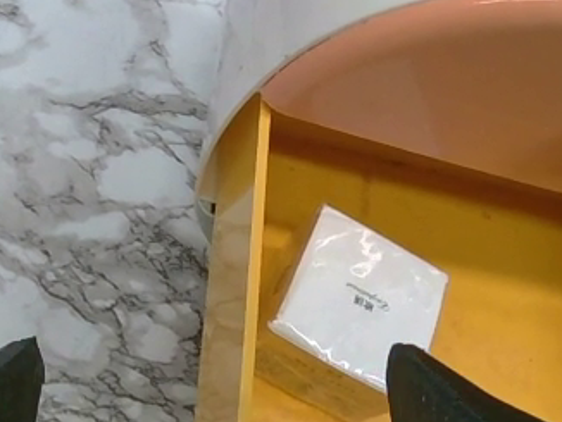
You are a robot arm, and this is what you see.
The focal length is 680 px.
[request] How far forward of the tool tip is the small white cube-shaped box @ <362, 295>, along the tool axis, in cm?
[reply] approx. 6.7 cm
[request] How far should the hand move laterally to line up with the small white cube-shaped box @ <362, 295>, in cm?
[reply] 4.9 cm right
